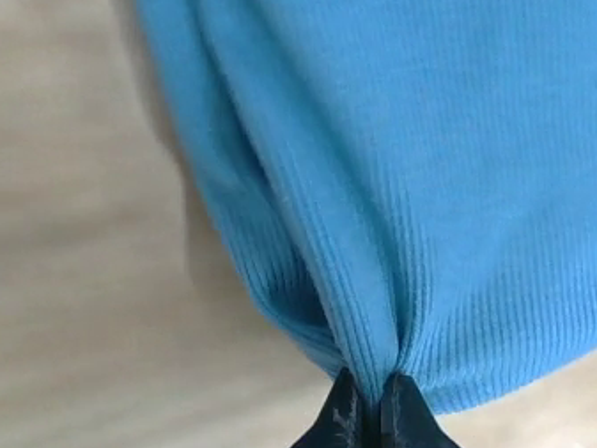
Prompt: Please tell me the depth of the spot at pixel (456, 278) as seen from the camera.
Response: It's 0.147 m away.

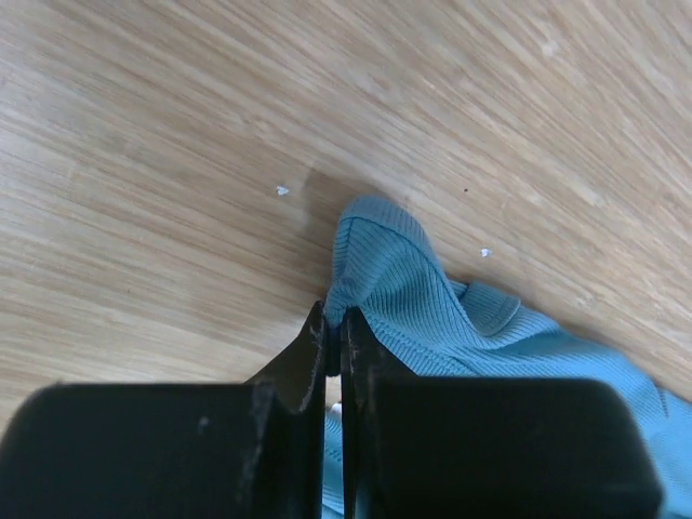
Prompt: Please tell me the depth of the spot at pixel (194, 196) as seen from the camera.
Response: It's 0.124 m away.

